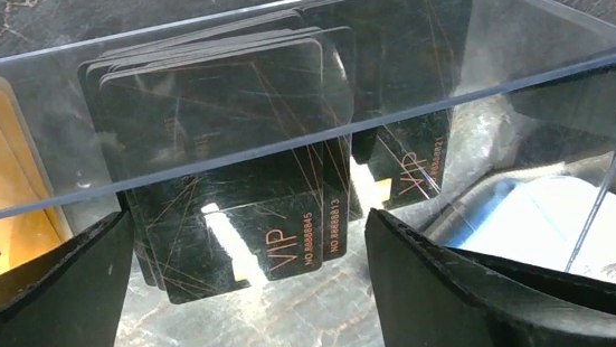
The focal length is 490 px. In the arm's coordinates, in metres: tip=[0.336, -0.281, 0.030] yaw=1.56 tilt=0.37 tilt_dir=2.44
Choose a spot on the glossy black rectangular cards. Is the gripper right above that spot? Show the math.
Glossy black rectangular cards: at (243, 227)
Where the gripper would land: (248, 220)
Offset right in the picture: about -0.002 m
Offset up in the picture: about -0.001 m
Picture right, in the arm's axes = (cos(yaw), sin(yaw)) = (cos(1.56), sin(1.56)) = (0.011, 1.000)
Picture up, in the arm's axes = (-sin(yaw), cos(yaw)) = (-1.000, 0.011)
Move = offset right * picture right + offset up * picture up = -0.002 * (0.011, 1.000) + (-0.001) * (-1.000, 0.011) = (0.001, -0.002) m
Target = tip + move = (0.336, -0.281) + (0.001, -0.002) = (0.337, -0.283) m
Length of the move = sqrt(0.001^2 + (-0.002)^2) = 0.002 m
Lined up (within 0.02 m)? 0.002 < 0.02, so yes
